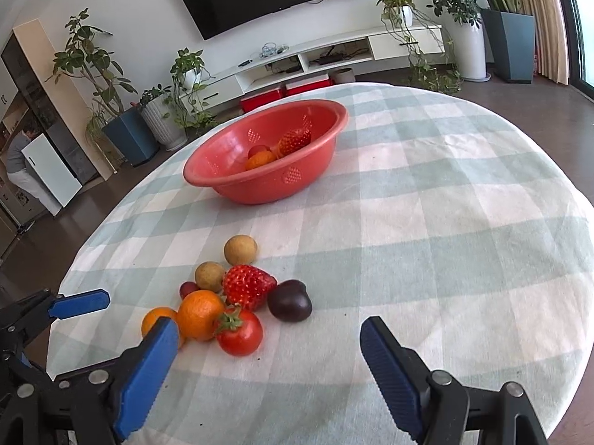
Operator: Quick check: width of the tomato at (239, 334)?
Robot: Approximately 3.1 centimetres
Operator: From the camera's point of view, which is nearer: the strawberry at (247, 286) or the red colander bowl?
Robot: The strawberry
Operator: What width must the gripper clear to close on the dark fruit at (288, 300)?
Robot: Approximately 2.7 centimetres
Operator: In the actual world, the strawberry at (247, 286) is how far from the tomato at (239, 334)?
Robot: Approximately 3.6 centimetres
Operator: distance camera the dark fruit at (288, 300)
Robot: Approximately 17.8 centimetres
